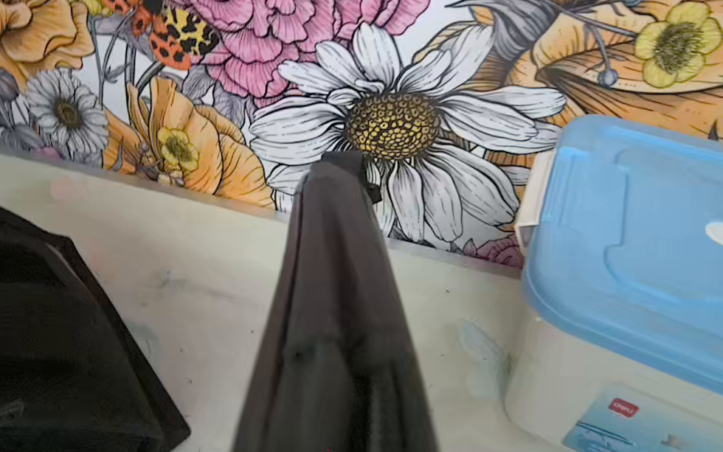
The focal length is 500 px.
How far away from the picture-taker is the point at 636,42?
44.8 cm

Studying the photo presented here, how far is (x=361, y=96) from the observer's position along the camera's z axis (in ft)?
1.775

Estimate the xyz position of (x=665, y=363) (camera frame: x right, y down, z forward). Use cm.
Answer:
(17.6, 7.5, 30.9)

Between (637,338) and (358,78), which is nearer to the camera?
(637,338)

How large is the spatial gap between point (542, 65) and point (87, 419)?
0.451 m

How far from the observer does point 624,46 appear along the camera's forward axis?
1.482 feet

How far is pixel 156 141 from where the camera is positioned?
2.128 feet

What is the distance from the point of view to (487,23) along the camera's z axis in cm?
46.6

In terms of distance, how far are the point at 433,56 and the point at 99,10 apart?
387 mm

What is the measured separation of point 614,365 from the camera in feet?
1.132

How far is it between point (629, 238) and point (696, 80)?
18.0 cm

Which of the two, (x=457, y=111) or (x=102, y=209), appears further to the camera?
(x=102, y=209)

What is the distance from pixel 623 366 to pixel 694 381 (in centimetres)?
4.2

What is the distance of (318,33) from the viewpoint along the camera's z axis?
0.509 metres

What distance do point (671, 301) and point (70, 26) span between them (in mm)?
657

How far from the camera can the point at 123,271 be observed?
20.72 inches

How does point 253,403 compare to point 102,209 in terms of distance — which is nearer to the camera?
point 253,403

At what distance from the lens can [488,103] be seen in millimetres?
511

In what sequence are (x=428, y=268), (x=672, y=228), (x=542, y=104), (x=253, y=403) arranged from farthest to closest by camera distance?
(x=428, y=268), (x=542, y=104), (x=672, y=228), (x=253, y=403)

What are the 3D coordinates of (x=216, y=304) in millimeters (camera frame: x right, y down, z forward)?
(-156, 77, 514)

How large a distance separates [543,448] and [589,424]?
6.6 cm

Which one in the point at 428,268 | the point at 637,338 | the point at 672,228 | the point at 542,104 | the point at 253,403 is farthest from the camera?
the point at 428,268

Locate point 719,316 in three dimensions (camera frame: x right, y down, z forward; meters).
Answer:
(0.218, 0.052, 0.328)
